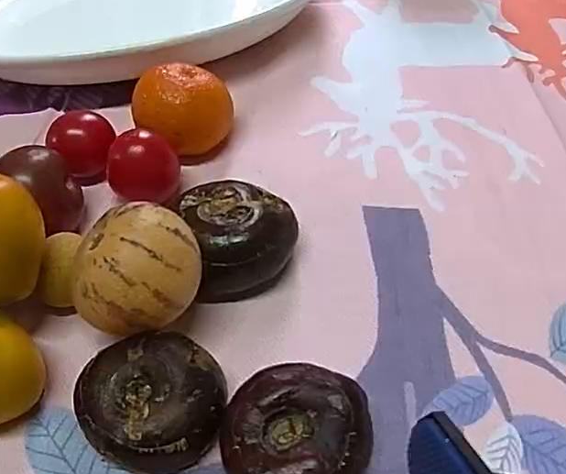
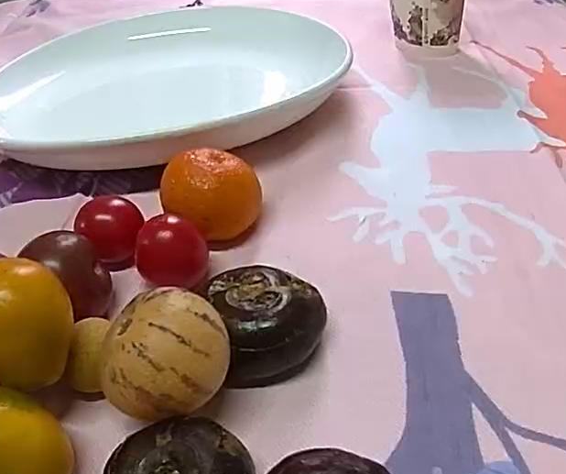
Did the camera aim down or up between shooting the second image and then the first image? down
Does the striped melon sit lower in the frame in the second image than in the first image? yes
